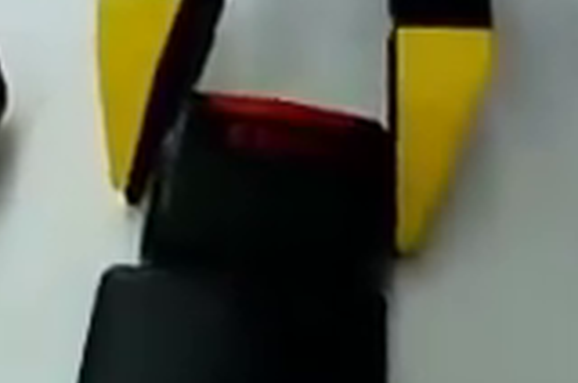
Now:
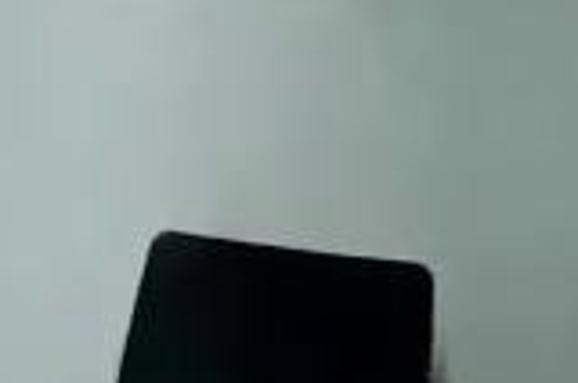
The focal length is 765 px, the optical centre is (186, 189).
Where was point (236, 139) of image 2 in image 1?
out of view
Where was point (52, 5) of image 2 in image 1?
out of view
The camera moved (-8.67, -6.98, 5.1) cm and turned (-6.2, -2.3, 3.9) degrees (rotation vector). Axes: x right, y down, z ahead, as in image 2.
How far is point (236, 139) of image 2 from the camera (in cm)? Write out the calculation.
Match in image 1: out of view, so can't triangulate
Depth ≈ 18.3 cm
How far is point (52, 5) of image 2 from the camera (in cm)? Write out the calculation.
Match in image 1: out of view, so can't triangulate
Depth ≈ 21.4 cm
